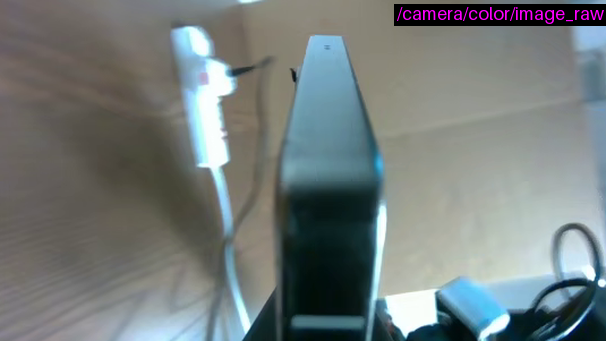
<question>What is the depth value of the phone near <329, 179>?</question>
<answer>Looking through the camera, the phone near <329, 179> is about 5.0 cm away.</answer>
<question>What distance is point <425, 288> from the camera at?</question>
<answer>The range from the camera to point <425, 288> is 92.3 cm.</answer>
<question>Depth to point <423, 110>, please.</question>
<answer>Point <423, 110> appears at a camera distance of 91.3 cm.</answer>
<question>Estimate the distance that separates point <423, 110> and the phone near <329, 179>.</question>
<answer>Taking depth into account, point <423, 110> and the phone near <329, 179> are 92.6 cm apart.</answer>
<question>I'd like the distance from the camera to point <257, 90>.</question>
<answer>Along the camera's viewing axis, point <257, 90> is 97.1 cm out.</answer>
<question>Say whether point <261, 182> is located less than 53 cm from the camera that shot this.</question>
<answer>No</answer>
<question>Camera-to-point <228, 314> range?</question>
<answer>The picture puts point <228, 314> at a depth of 56.3 cm.</answer>
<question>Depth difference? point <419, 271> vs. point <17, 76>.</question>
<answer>The extra depth of point <419, 271> over point <17, 76> is 65.4 cm.</answer>
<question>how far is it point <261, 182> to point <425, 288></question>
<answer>The distance separating point <261, 182> and point <425, 288> is roughly 49.3 cm.</answer>
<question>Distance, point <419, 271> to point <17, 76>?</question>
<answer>Taking depth into account, point <419, 271> and point <17, 76> are 88.7 cm apart.</answer>
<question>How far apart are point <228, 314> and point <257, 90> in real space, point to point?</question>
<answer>The real-world distance between point <228, 314> and point <257, 90> is approximately 59.3 cm.</answer>
